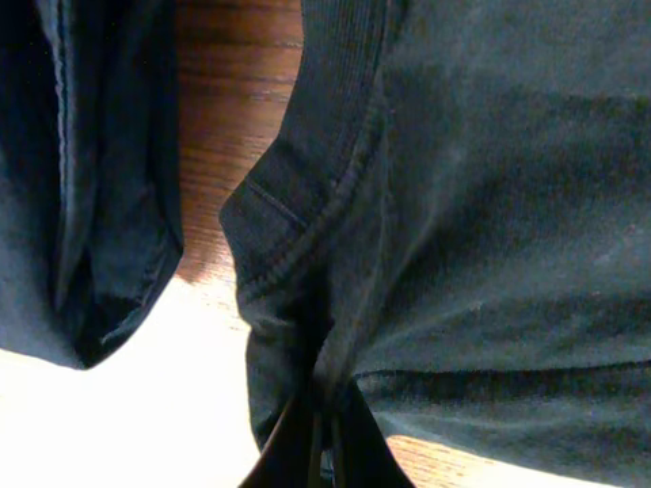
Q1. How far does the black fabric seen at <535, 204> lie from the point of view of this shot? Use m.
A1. 0.097 m

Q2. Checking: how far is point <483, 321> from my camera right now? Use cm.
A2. 10.7 cm

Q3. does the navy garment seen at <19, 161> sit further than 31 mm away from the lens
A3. yes

